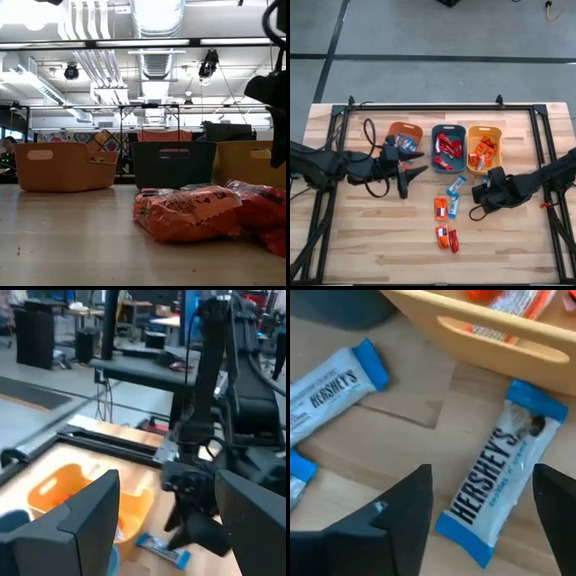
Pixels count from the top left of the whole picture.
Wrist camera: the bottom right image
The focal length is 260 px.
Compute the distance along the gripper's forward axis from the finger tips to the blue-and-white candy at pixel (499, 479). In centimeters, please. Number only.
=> 2.5
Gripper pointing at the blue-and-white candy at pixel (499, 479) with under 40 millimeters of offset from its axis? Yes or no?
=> yes
